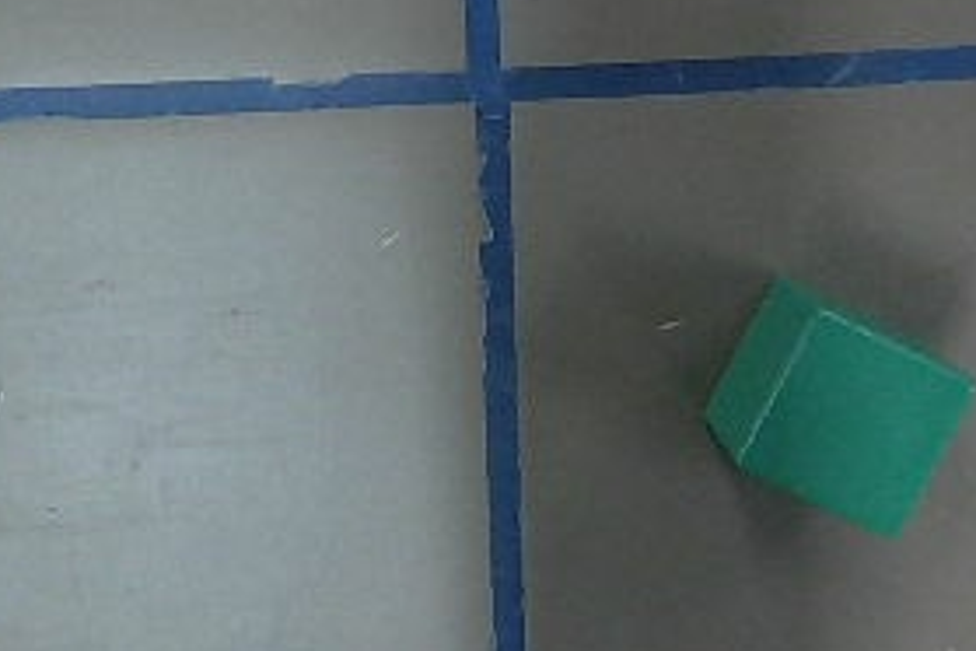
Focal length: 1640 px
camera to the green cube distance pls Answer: about 43.7 cm
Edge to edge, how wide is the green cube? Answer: about 6.3 cm
